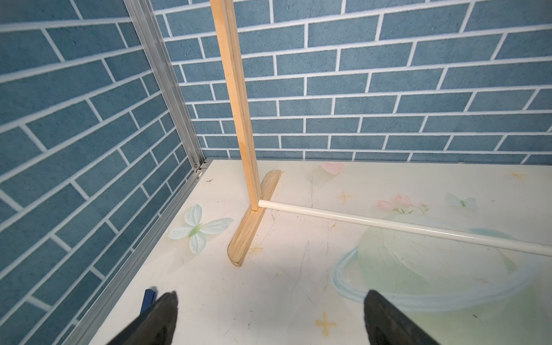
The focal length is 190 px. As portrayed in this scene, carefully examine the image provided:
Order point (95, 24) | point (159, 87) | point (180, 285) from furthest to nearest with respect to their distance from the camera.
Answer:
point (159, 87) → point (95, 24) → point (180, 285)

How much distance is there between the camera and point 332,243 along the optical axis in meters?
0.31

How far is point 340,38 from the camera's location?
13.72 inches

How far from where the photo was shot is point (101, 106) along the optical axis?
12.73 inches

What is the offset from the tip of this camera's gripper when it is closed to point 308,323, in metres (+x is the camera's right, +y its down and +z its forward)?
(0.047, 0.106, 0.138)

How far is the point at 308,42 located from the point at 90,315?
0.57 meters

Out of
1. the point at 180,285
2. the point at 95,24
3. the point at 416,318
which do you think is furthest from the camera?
the point at 95,24

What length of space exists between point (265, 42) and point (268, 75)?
0.180 ft

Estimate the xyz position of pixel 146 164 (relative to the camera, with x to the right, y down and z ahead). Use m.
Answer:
(-0.264, -0.042, 0.414)

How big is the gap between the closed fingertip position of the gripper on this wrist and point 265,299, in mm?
188

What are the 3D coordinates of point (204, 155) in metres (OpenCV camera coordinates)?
(-0.194, -0.082, 0.578)

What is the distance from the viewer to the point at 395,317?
0.07m

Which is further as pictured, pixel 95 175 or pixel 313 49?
pixel 313 49

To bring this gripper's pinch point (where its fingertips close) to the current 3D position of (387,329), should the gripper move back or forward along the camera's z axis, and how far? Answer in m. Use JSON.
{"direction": "back", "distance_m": 0.022}

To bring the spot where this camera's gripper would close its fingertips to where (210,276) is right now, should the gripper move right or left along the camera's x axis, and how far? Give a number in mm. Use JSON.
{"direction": "left", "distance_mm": 89}

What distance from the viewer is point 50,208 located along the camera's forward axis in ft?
0.87

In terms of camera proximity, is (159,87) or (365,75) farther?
(159,87)

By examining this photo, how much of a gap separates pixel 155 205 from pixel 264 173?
25.9 cm

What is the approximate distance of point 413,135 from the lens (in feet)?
1.39

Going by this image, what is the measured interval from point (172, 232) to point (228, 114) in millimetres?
286

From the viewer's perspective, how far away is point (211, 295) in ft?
0.89

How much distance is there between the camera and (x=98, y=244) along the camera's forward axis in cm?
32.8

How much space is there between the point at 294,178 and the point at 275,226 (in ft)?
0.43

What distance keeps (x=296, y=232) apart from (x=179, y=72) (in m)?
0.42

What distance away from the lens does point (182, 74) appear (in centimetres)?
44.4

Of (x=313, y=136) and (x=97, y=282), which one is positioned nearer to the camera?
(x=97, y=282)

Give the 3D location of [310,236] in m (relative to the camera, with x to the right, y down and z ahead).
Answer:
(0.068, 0.081, 0.323)
